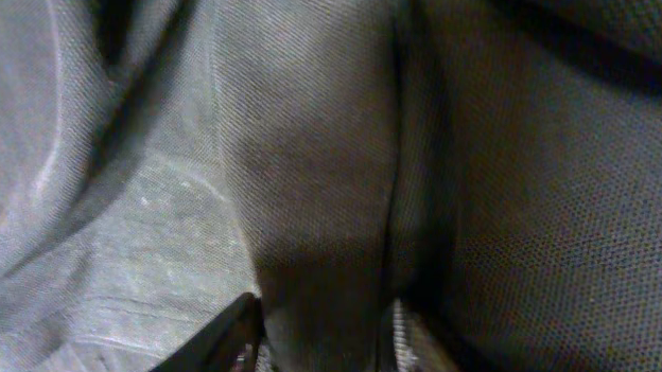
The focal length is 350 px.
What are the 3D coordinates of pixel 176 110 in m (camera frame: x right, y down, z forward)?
(-0.048, -0.023, 0.106)

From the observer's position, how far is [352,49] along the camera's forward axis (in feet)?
0.254

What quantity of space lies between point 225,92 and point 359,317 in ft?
0.218

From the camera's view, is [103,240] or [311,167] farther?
[103,240]

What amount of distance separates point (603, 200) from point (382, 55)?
0.055 metres

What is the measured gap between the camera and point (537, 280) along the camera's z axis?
77mm

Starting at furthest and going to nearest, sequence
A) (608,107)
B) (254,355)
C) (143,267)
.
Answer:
(143,267)
(254,355)
(608,107)

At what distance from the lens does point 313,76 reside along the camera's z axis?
7.7cm

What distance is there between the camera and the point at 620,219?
0.228 ft

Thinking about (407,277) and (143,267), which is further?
(143,267)

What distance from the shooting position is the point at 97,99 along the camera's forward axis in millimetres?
103

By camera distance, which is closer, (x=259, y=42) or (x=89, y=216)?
(x=259, y=42)

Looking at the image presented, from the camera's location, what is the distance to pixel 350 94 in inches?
3.02

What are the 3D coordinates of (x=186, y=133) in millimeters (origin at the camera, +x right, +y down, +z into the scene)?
(-46, -17, 108)

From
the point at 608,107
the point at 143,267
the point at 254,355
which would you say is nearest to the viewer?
the point at 608,107

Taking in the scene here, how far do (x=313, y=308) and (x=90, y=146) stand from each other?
9.0 centimetres

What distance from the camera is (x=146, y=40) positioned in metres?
0.098

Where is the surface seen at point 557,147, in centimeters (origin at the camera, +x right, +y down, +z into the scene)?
(4.7, -0.8, 7.1)

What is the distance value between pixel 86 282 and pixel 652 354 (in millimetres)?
186

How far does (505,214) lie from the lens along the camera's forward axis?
0.256 feet

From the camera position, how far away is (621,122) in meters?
0.066

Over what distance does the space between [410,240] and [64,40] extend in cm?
10.8
